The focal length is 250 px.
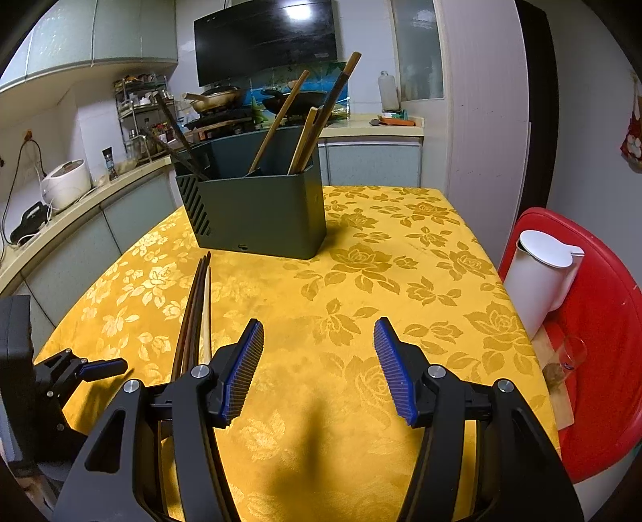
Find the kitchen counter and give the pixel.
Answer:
(80, 209)

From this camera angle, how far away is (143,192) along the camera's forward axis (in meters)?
0.880

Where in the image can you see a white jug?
(542, 277)

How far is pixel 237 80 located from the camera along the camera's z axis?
117.6cm

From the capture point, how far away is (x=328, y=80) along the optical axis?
1.155 meters

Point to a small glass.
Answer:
[570, 357]

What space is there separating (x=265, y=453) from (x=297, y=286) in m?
0.183

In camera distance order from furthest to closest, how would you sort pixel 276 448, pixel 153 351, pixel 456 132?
pixel 456 132 → pixel 153 351 → pixel 276 448

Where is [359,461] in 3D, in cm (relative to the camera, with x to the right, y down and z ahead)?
(2.7, 13.1, 12.4)

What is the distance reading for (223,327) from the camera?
0.773 feet

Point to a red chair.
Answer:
[602, 341]

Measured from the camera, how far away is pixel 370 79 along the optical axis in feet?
3.681

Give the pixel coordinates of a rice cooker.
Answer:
(66, 189)

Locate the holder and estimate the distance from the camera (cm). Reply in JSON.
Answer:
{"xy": [261, 217], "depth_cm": 30.3}

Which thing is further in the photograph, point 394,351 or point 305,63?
point 305,63

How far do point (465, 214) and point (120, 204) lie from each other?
1.302m

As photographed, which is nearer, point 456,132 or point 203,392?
point 203,392

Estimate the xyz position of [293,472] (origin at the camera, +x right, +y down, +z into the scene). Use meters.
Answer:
(-0.016, 0.139, 0.120)

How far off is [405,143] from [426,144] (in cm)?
8.8

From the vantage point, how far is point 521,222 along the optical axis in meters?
0.487

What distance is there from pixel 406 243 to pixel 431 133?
0.641m

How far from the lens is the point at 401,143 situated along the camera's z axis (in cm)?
85.1

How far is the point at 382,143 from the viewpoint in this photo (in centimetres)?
86.3
